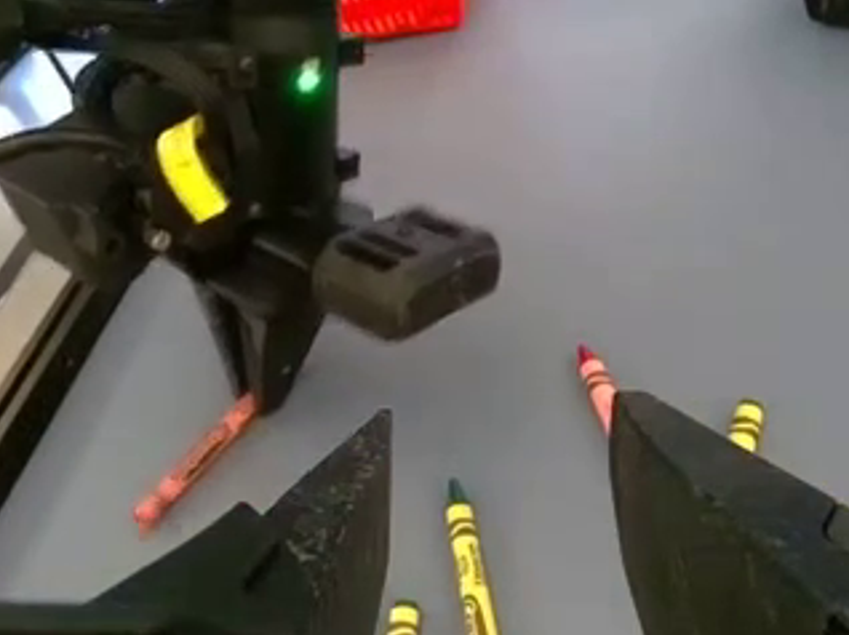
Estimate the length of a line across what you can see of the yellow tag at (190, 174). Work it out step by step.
Actual size ≈ 2.9 cm
Endpoints: (176, 127), (205, 221)
Apparent size = √((205 − 176)² + (221 − 127)²) = 98 px
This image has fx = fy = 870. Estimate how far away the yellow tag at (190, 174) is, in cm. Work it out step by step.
Depth = focal length × actual size / apparent size = 870 × 2.9 / 98 = 25.7 cm
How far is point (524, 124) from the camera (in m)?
0.434
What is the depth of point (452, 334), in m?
0.350
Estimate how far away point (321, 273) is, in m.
0.261
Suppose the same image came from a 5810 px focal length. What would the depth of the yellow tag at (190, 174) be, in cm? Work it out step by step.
Depth = focal length × actual size / apparent size = 5810 × 2.9 / 98 = 171.9 cm
